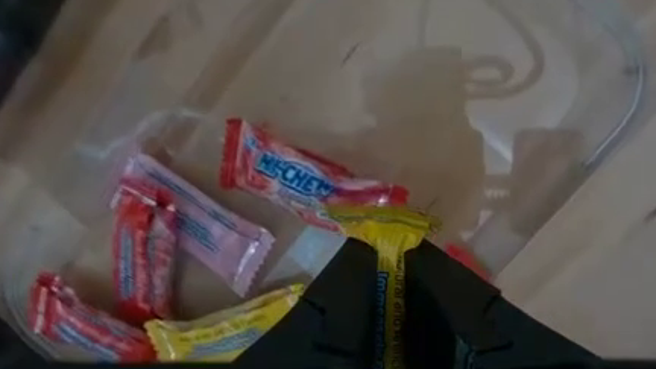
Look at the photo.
So how far away from us is point x=632, y=96 in this picture? Its depth is about 5.9 in.
From the camera, how far is point x=386, y=26? That's 6.2 in.
the depth at point x=547, y=280? Roughly 6.4 in.
Where along the depth axis is point x=608, y=167, counting from the camera? Point x=608, y=167 sits about 6.1 in away.
Can you tell how far point x=573, y=41 is from the camera? Estimated at 5.9 in.
Say the depth of point x=208, y=239. Estimated at 6.7 in.
